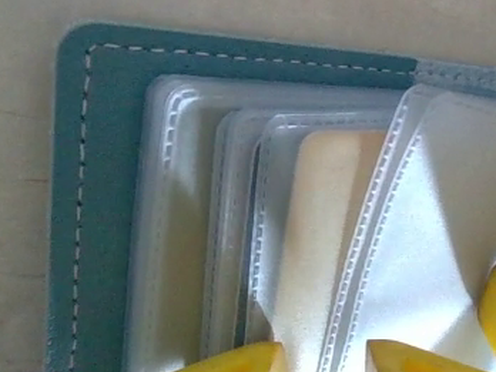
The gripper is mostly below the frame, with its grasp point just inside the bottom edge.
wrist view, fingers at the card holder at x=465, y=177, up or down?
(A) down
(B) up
B
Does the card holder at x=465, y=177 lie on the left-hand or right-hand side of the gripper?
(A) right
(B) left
A
